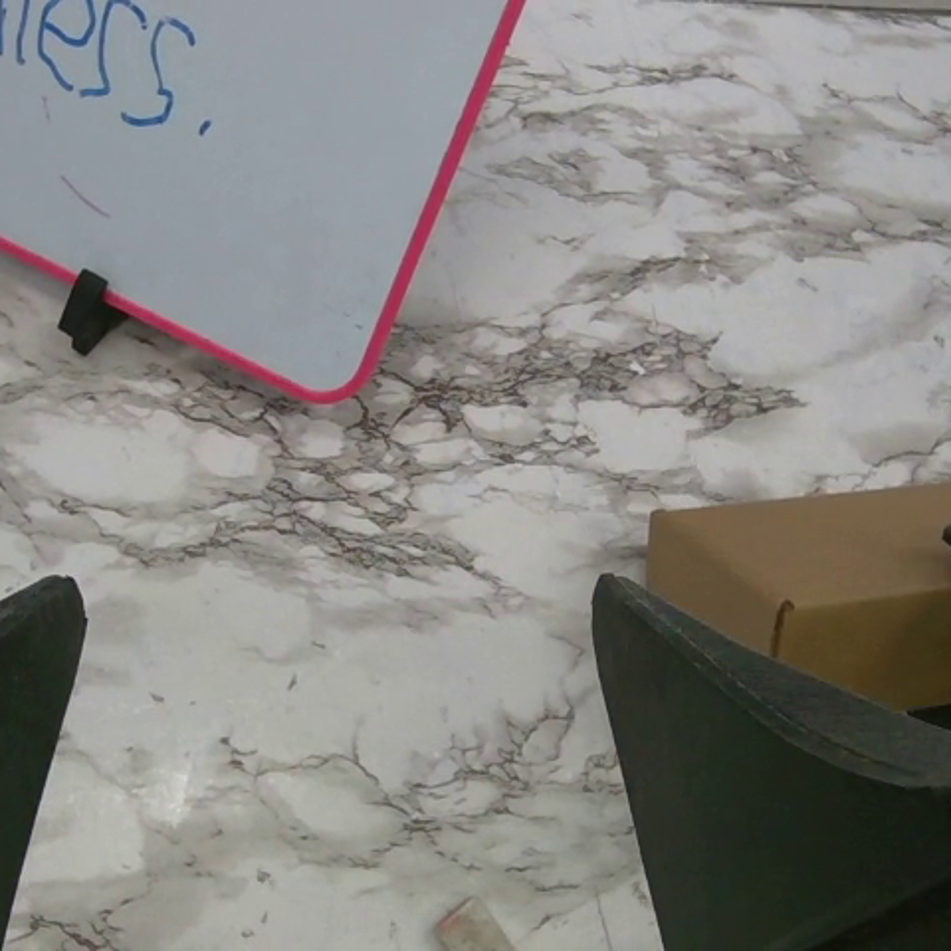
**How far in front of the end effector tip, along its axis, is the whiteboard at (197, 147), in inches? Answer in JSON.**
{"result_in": 10.4}

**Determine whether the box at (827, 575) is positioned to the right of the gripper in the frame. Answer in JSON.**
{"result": true}

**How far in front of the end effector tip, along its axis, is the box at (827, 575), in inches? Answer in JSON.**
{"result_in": 3.6}

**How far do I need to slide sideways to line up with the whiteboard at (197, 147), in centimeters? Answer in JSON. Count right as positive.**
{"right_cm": -6.7}

